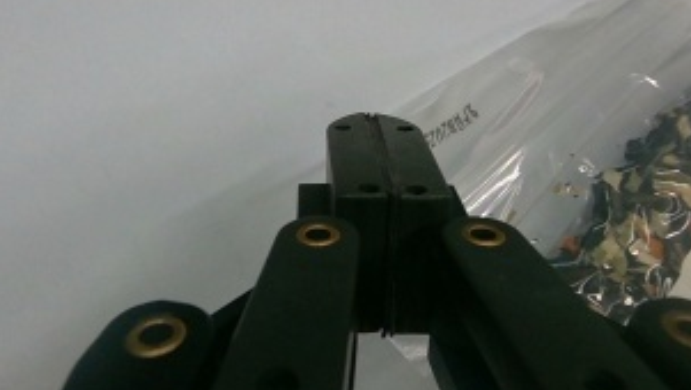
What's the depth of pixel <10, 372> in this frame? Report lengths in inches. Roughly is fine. ~4 inches
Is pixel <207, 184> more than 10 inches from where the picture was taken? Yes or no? no
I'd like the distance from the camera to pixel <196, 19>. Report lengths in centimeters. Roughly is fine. ~16 centimeters
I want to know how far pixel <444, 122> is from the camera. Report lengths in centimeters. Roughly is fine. ~16 centimeters
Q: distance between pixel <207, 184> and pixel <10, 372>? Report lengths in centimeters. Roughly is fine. ~6 centimeters
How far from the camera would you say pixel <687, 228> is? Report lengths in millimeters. ~142 millimeters
